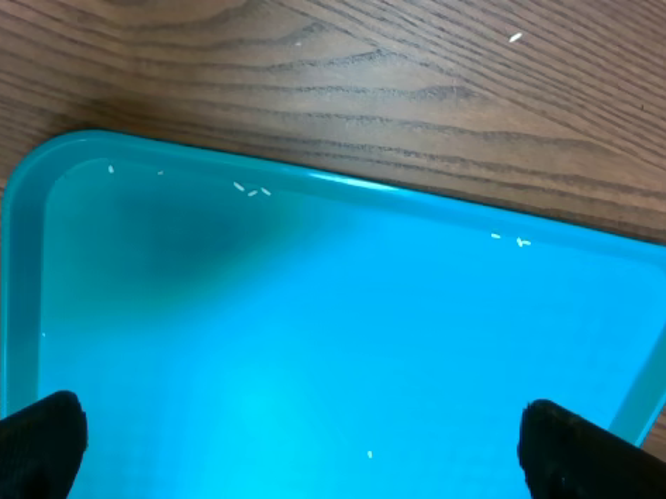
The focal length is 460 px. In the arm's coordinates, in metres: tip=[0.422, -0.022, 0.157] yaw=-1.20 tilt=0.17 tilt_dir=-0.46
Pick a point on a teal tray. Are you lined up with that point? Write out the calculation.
Teal tray: at (304, 324)
Going straight down, the gripper lands at: (265, 217)
Error right in the picture ≈ 0.021 m
Error up in the picture ≈ -0.066 m
Picture right, in the arm's axes = (cos(yaw), sin(yaw)) = (cos(-1.20), sin(-1.20)) = (0.362, -0.932)
Picture up, in the arm's axes = (-sin(yaw), cos(yaw)) = (0.932, 0.362)
Move = error right * picture right + error up * picture up = 0.021 * (0.362, -0.932) + (-0.066) * (0.932, 0.362) = (-0.054, -0.043) m
Target = tip + move = (0.422, -0.022) + (-0.054, -0.043) = (0.368, -0.065) m
Length of the move = sqrt((-0.054)^2 + (-0.043)^2) = 0.069 m
Lined up (within 0.02 m)? 0.069 >= 0.02, so no
